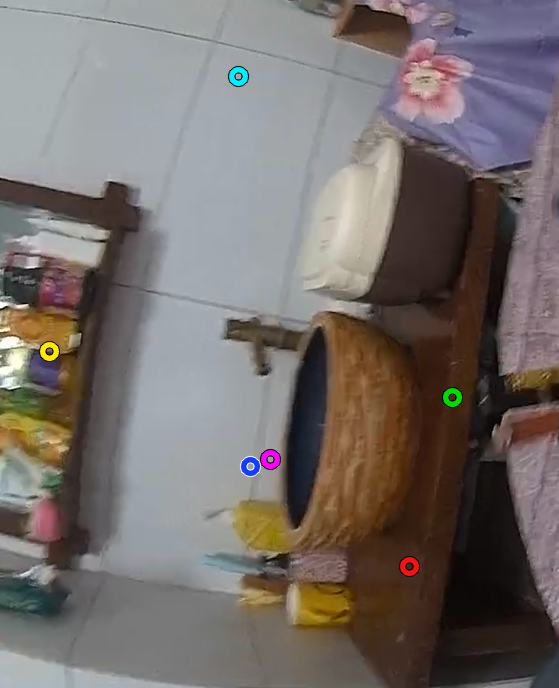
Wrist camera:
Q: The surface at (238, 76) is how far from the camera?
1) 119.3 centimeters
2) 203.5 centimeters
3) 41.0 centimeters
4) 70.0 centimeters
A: 1)
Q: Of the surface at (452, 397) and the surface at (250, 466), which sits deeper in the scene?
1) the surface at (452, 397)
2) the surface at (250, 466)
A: 2)
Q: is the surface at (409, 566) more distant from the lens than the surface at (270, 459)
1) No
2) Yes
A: 1)
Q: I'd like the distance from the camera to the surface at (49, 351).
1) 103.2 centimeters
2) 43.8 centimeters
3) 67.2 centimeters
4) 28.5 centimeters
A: 1)
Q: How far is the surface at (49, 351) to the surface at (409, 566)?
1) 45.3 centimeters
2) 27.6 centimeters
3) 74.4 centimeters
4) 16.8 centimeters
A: 3)
